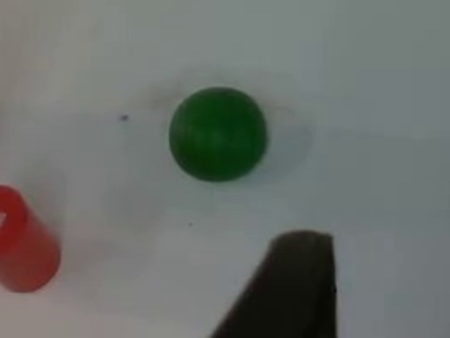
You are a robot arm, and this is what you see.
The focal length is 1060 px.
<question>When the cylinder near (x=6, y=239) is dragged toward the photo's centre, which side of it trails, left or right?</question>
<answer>left</answer>
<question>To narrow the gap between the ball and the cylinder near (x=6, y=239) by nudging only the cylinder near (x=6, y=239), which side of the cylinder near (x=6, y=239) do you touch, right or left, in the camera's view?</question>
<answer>left</answer>
